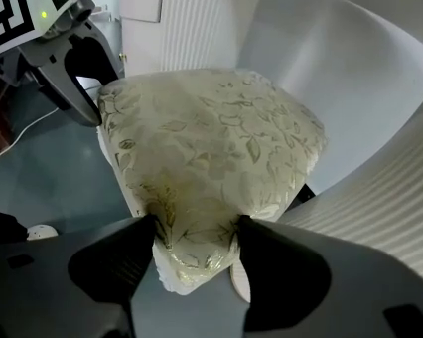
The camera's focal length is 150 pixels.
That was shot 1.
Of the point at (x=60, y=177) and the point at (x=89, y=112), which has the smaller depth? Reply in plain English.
Between the point at (x=60, y=177) and the point at (x=89, y=112), the one more in the foreground is the point at (x=89, y=112).
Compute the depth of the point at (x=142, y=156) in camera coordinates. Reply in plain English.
The point at (x=142, y=156) appears at a camera distance of 10.4 cm.
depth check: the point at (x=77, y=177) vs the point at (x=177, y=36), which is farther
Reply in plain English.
When the point at (x=77, y=177) and the point at (x=177, y=36) are compared by camera distance, the farther is the point at (x=77, y=177).
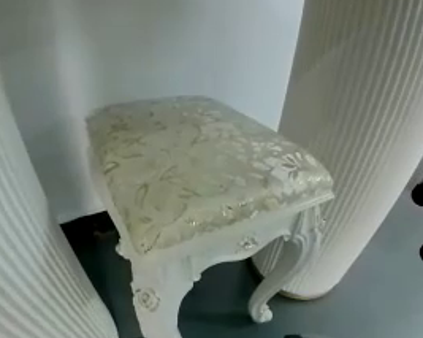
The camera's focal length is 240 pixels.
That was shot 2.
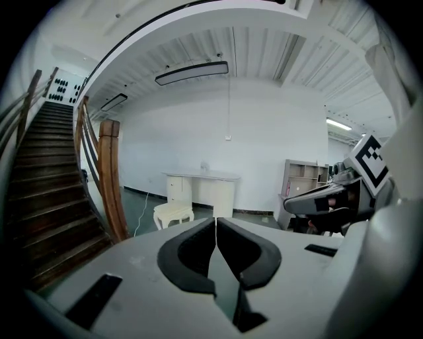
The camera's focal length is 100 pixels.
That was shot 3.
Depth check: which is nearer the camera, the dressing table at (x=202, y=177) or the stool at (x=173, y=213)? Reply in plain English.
Between the dressing table at (x=202, y=177) and the stool at (x=173, y=213), the one that comes first in depth is the stool.
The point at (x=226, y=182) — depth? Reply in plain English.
Relative to the camera, the point at (x=226, y=182) sits at a depth of 121.0 cm.
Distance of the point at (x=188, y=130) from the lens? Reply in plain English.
The distance between the lens and the point at (x=188, y=130) is 172.2 cm.
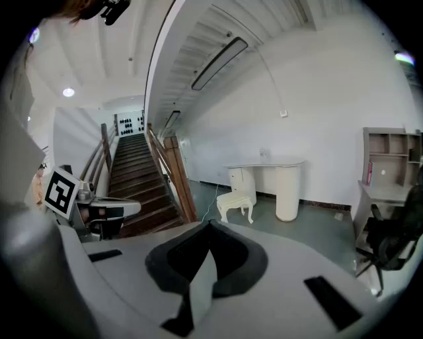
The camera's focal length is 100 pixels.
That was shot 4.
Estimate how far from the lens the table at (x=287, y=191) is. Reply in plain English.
The image puts the table at (x=287, y=191) at a depth of 92.5 cm.
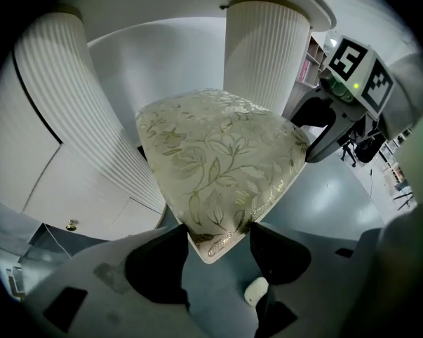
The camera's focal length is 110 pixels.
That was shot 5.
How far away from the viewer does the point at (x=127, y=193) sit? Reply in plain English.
In camera coordinates, the point at (x=127, y=193) has a depth of 25.3 cm.
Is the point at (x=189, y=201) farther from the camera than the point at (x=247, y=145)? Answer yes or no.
no
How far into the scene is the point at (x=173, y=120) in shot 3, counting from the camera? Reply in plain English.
The depth of the point at (x=173, y=120) in shot 3 is 175.8 cm.
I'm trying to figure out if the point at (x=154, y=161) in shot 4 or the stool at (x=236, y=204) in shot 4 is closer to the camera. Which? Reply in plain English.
Comparing the point at (x=154, y=161) in shot 4 and the stool at (x=236, y=204) in shot 4, the smaller distance from the camera belongs to the stool at (x=236, y=204) in shot 4.
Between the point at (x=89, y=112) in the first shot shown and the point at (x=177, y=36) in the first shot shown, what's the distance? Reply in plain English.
The vector from the point at (x=89, y=112) in the first shot shown to the point at (x=177, y=36) in the first shot shown has a length of 24.9 cm.
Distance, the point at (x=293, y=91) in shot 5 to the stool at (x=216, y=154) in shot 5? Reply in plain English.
The direct distance between the point at (x=293, y=91) in shot 5 and the stool at (x=216, y=154) in shot 5 works out to 150.1 cm.
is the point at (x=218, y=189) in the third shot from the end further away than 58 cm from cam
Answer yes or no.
yes
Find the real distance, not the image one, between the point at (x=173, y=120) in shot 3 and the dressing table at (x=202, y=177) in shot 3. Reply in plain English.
Going straight from the point at (x=173, y=120) in shot 3 to the dressing table at (x=202, y=177) in shot 3 covers 132.8 cm.
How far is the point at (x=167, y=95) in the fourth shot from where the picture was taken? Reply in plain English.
Relative to the camera, the point at (x=167, y=95) in the fourth shot sits at a depth of 186.0 cm.
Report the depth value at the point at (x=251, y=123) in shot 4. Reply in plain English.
Along the camera's viewing axis, the point at (x=251, y=123) in shot 4 is 149.8 cm out.
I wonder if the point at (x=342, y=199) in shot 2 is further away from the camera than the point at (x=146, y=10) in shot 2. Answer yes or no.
no
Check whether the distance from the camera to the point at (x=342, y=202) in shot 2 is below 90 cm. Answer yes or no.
yes
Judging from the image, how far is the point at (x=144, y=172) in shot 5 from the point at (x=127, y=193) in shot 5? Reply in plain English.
The vector from the point at (x=144, y=172) in shot 5 to the point at (x=127, y=193) in shot 5 has a length of 8.1 cm.
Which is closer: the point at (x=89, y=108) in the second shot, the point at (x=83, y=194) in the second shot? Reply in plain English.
Out of the point at (x=89, y=108) in the second shot and the point at (x=83, y=194) in the second shot, closest to the camera is the point at (x=89, y=108) in the second shot.
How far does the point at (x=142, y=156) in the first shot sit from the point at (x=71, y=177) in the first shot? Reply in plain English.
The Euclidean distance from the point at (x=71, y=177) in the first shot to the point at (x=142, y=156) in the first shot measures 56.0 cm.
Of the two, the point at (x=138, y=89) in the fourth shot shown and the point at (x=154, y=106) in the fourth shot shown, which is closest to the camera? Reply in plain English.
In the depth comparison of the point at (x=138, y=89) in the fourth shot shown and the point at (x=154, y=106) in the fourth shot shown, the closer one is the point at (x=154, y=106) in the fourth shot shown.
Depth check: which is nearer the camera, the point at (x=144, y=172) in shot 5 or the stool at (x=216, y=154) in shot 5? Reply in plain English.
Of the point at (x=144, y=172) in shot 5 and the stool at (x=216, y=154) in shot 5, the shallower in depth is the stool at (x=216, y=154) in shot 5.
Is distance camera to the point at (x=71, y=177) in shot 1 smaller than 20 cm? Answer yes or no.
no
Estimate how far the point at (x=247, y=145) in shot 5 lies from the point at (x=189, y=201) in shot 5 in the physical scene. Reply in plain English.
Going straight from the point at (x=189, y=201) in shot 5 to the point at (x=247, y=145) in shot 5 covers 8.0 cm.
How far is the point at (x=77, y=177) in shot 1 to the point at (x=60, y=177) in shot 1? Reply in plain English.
As the crow flies, the point at (x=77, y=177) in shot 1 to the point at (x=60, y=177) in shot 1 is 7.0 cm.
